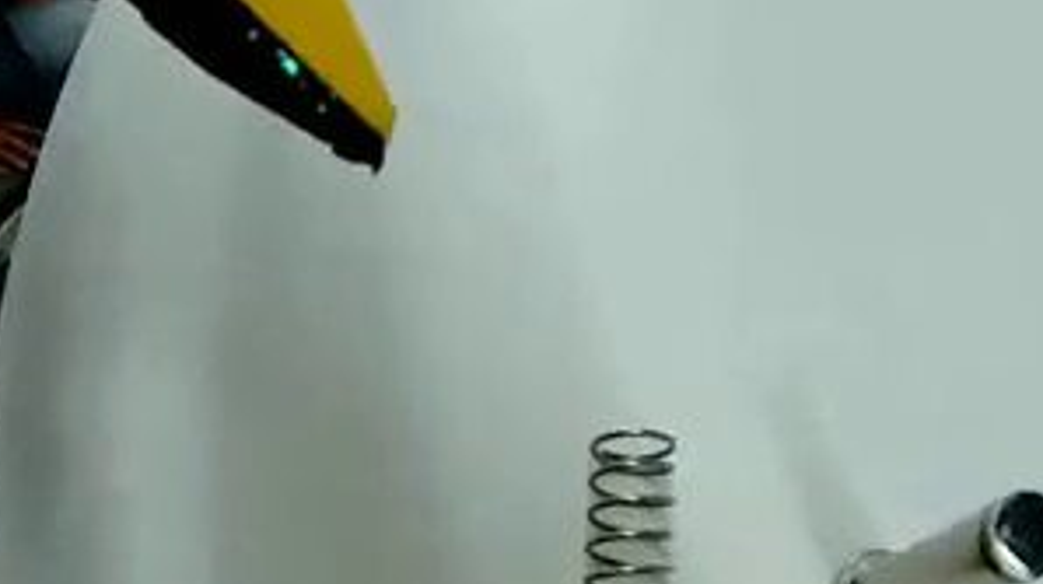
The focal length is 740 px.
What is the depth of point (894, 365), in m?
0.148
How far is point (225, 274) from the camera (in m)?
0.157
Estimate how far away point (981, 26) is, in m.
0.207
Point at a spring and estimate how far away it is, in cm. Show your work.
Pixel: (628, 515)
Endpoints: (587, 574), (671, 575)
Size in pixels = √((671 − 587)² + (575 − 574)²) = 84 px
Real size ≈ 1.5 cm
Distance = focal length × real size ÷ size in pixels = 740 × 1.5 ÷ 84 = 13.2 cm
